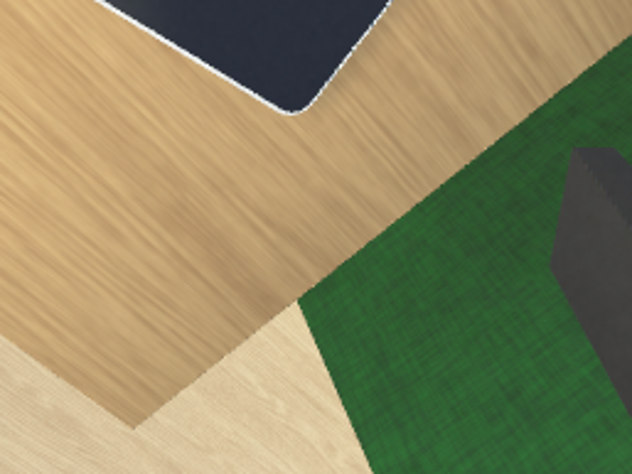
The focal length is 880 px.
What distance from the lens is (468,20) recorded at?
0.37m

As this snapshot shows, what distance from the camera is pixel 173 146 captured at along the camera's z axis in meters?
0.36

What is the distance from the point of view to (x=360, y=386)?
33.87 inches

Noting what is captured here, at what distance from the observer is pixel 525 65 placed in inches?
15.48

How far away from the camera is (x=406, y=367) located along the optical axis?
841 mm

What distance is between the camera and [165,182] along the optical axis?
0.37 metres

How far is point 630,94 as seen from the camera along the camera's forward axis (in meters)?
0.87

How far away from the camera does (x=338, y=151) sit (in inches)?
15.35
